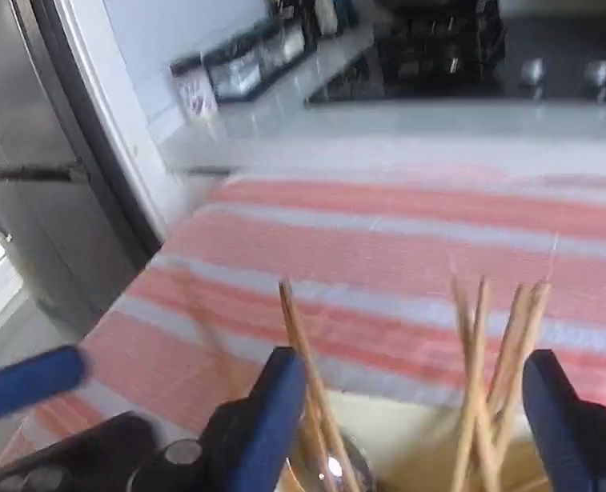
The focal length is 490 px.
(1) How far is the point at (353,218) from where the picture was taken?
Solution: About 541 millimeters.
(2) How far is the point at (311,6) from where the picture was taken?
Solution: About 963 millimeters.
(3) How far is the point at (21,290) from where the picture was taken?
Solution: About 1946 millimeters.
